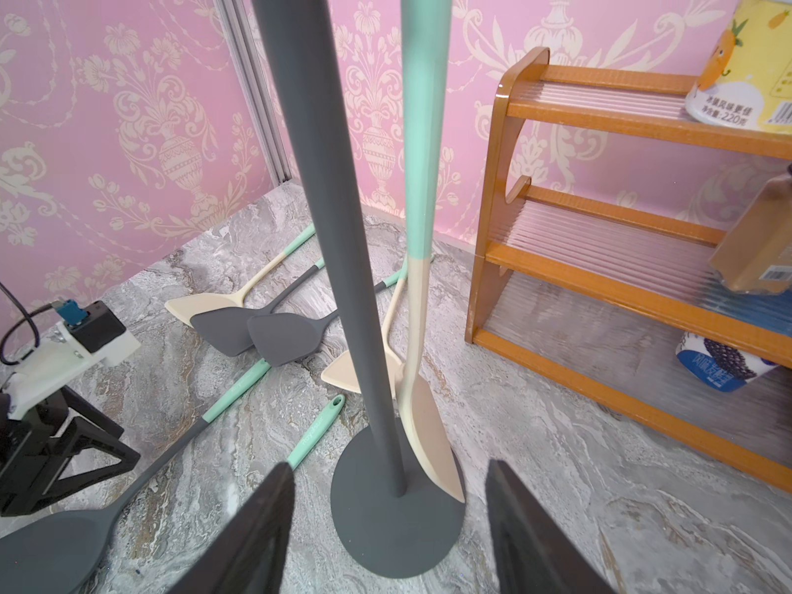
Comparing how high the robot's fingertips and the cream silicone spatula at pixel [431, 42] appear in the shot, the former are lower.
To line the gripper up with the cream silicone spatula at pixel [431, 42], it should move 1.1 cm right and 10.3 cm up.
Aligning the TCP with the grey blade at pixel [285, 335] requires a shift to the left.
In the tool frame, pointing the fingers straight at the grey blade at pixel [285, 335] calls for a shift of 14.6 cm left and 17.2 cm down.
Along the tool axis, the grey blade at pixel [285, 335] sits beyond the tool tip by 32.9 cm.
